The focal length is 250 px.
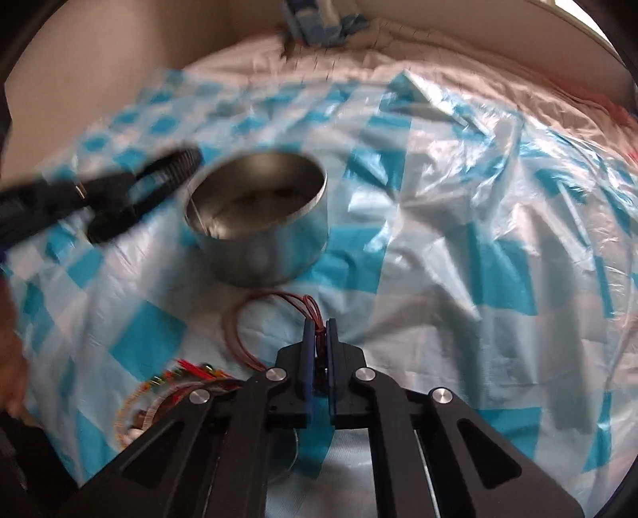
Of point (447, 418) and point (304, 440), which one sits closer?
point (447, 418)

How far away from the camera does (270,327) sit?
0.140 meters

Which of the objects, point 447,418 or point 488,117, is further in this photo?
point 488,117

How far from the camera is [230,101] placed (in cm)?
39.7

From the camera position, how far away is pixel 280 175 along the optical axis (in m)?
0.181

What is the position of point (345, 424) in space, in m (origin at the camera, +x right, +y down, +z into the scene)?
(0.008, 0.049, 0.065)

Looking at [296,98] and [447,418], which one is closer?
[447,418]

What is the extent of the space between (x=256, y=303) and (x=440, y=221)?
0.134m

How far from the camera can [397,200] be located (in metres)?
0.189

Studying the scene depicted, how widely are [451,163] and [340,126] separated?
0.147m

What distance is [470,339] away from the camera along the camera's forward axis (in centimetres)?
10.6

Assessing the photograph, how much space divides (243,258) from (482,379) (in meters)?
0.145

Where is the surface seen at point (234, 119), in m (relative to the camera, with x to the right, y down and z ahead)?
(-0.153, -0.263, 0.360)

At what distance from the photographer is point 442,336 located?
0.371ft

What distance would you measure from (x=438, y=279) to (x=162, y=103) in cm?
63.2

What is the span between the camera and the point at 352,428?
0.066m

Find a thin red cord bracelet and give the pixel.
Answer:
(239, 318)

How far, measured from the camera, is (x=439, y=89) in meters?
0.306
